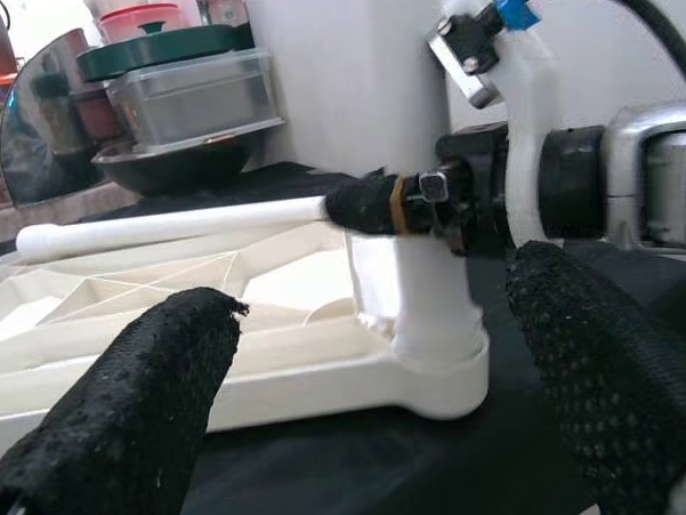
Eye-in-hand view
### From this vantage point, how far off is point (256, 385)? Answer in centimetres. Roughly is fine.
26 cm

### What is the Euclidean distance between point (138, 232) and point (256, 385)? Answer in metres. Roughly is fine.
0.31 m

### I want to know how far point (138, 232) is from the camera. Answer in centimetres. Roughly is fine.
50 cm

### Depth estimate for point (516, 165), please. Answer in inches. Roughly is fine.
7 in

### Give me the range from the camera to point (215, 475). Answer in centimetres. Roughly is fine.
25 cm

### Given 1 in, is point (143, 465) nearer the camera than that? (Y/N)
N

